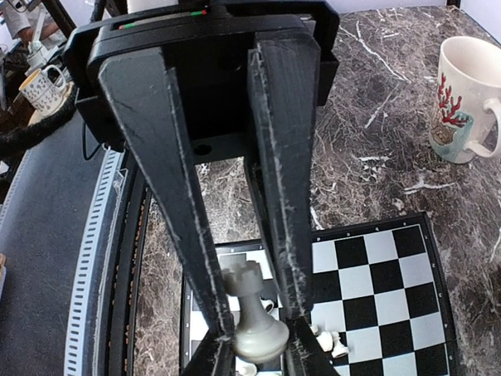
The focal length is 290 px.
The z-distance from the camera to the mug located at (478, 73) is 26 centimetres.
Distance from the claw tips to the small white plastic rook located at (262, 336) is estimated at 2 centimetres.
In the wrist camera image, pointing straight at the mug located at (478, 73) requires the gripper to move up.
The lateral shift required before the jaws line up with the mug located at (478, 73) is 27 centimetres to the right.
